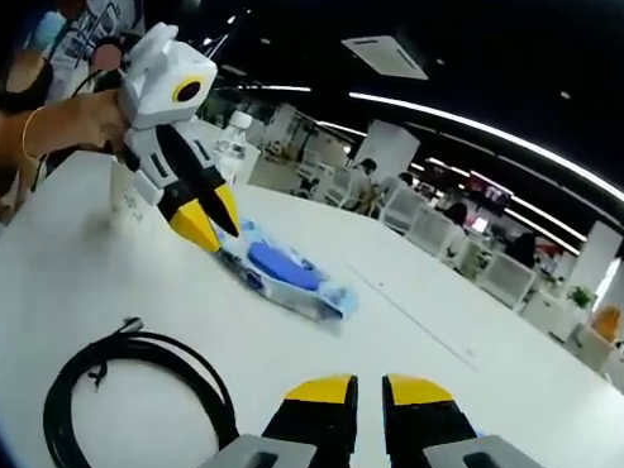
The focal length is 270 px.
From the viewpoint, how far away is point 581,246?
3154 mm

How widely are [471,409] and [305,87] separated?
5947 mm

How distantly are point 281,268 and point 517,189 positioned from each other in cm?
541.2

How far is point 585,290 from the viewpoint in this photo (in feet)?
6.61

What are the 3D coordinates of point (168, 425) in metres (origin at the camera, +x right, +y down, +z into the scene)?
(-0.096, 0.110, 0.116)

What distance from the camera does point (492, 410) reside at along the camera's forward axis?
0.703 feet

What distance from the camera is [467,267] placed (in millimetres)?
2781

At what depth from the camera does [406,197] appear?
10.158 feet

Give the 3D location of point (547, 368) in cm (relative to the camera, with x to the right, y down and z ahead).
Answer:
(49.8, 29.4, 35.9)

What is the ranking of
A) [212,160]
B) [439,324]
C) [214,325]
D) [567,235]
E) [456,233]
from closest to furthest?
[214,325] → [212,160] → [439,324] → [456,233] → [567,235]

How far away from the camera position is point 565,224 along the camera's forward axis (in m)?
3.37

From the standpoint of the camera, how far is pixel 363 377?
0.23 m

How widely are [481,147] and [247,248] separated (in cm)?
519.9

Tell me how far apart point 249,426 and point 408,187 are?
3.33m

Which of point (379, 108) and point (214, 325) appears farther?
point (379, 108)

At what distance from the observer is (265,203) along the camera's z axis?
2.227 feet

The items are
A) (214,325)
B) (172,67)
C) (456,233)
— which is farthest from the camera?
(456,233)

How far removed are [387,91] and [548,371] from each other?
197.31 inches

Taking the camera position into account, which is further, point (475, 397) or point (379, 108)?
point (379, 108)

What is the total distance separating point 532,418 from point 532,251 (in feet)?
8.48

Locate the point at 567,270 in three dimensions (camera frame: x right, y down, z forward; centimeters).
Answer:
(476.0, 59.9, 332.9)

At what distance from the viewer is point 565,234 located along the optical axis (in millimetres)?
3396

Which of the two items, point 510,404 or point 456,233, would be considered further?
point 456,233
